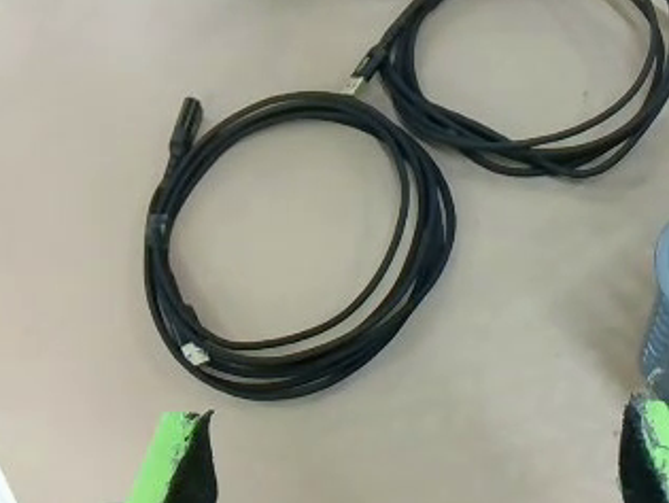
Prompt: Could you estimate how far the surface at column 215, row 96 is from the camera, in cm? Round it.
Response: 46cm

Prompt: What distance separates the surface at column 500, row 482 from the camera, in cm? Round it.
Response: 34cm

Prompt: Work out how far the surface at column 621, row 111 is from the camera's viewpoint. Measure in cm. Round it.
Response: 40cm

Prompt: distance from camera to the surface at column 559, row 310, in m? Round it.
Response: 0.37m

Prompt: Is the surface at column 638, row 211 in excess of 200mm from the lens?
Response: yes

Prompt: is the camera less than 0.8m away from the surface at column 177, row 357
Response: yes

